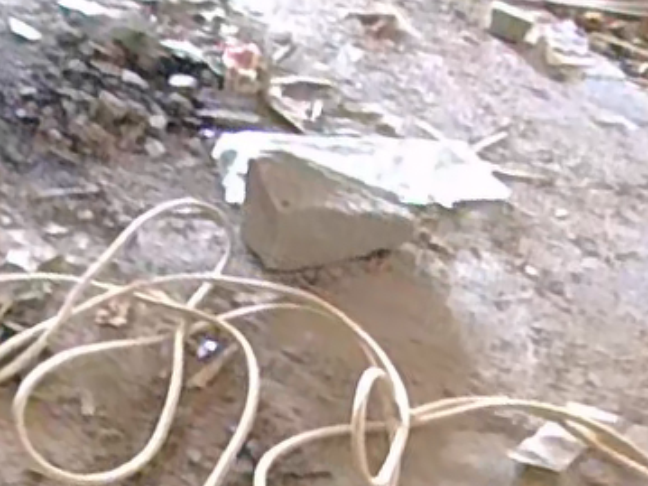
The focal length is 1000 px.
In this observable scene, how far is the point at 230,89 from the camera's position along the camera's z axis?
1.54 metres

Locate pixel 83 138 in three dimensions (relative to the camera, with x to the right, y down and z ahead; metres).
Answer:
(-0.326, -0.142, 1.357)

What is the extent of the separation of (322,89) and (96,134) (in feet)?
1.34

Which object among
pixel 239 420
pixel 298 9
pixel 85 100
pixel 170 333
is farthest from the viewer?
pixel 298 9

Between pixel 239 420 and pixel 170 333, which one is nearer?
pixel 239 420

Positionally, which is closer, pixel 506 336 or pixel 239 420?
pixel 239 420

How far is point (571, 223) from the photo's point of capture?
53.37 inches

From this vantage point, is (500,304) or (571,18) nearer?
(500,304)

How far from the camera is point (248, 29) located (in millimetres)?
1776

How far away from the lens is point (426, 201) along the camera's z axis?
1.36m

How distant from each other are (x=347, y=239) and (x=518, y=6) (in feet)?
3.76

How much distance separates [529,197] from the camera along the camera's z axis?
140.5cm

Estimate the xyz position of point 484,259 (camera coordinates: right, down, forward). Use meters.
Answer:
(0.200, 0.020, 1.247)

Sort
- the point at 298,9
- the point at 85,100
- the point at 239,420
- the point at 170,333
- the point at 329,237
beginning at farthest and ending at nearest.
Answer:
the point at 298,9 > the point at 85,100 > the point at 329,237 > the point at 170,333 > the point at 239,420

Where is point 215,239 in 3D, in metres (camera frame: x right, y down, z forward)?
(-0.130, -0.004, 1.204)

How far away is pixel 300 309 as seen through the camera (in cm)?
109.4

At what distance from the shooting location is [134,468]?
880 millimetres

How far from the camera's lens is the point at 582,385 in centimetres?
106.5

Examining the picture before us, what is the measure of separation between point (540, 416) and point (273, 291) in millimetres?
318

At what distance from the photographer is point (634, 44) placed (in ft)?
6.75

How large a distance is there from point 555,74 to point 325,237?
3.033ft

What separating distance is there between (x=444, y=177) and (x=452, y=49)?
1.775ft

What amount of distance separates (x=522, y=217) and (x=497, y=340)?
29.3 centimetres
